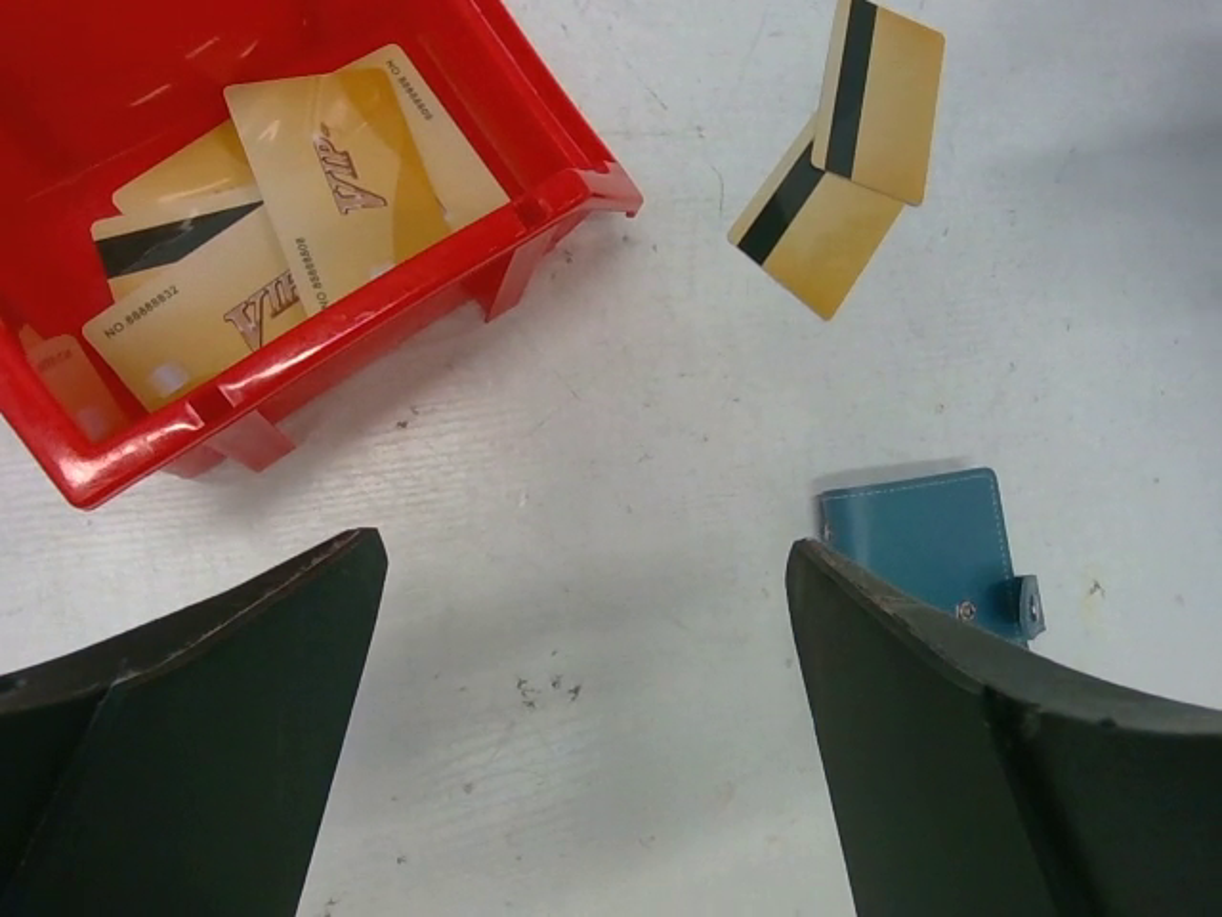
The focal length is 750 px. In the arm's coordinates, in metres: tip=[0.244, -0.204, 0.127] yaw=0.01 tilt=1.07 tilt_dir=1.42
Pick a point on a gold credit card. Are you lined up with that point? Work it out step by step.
Gold credit card: at (884, 58)
Spot straight below the gripper: (504, 567)
Offset right in the picture: about 0.156 m
Offset up in the picture: about 0.218 m
Picture right, in the arm's axes = (cos(yaw), sin(yaw)) = (cos(0.01), sin(0.01)) = (1.000, 0.010)
Picture up, in the arm's axes = (-sin(yaw), cos(yaw)) = (-0.010, 1.000)
Move = offset right * picture right + offset up * picture up = 0.156 * (1.000, 0.010) + 0.218 * (-0.010, 1.000) = (0.154, 0.220) m
Target = tip + move = (0.244, -0.204) + (0.154, 0.220) = (0.398, 0.016) m
Length of the move = sqrt(0.154^2 + 0.220^2) = 0.269 m
Lined up (within 0.02 m)? 0.269 >= 0.02, so no
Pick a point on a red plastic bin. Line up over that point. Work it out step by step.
Red plastic bin: at (107, 85)
Spot straight below the gripper: (504, 567)
Offset right in the picture: about -0.122 m
Offset up in the picture: about 0.132 m
Picture right, in the arm's axes = (cos(yaw), sin(yaw)) = (cos(0.01), sin(0.01)) = (1.000, 0.010)
Picture up, in the arm's axes = (-sin(yaw), cos(yaw)) = (-0.010, 1.000)
Move = offset right * picture right + offset up * picture up = -0.122 * (1.000, 0.010) + 0.132 * (-0.010, 1.000) = (-0.123, 0.131) m
Target = tip + move = (0.244, -0.204) + (-0.123, 0.131) = (0.121, -0.073) m
Length of the move = sqrt((-0.123)^2 + 0.131^2) = 0.180 m
Lined up to begin with (within 0.02 m)? 0.180 >= 0.02, so no
